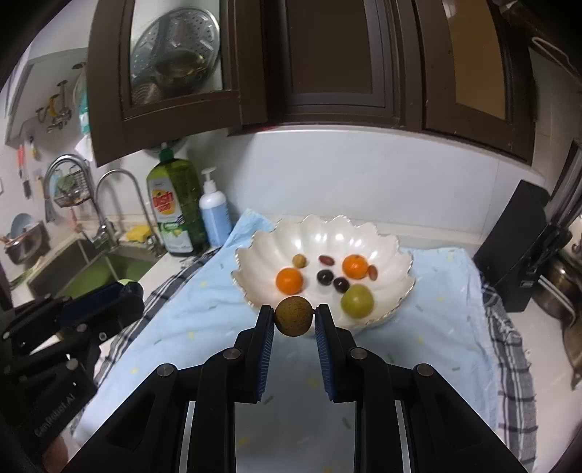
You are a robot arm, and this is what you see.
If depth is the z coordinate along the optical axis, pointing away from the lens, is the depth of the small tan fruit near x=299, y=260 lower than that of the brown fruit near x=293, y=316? no
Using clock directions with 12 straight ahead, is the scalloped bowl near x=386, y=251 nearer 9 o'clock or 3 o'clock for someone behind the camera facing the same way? 3 o'clock
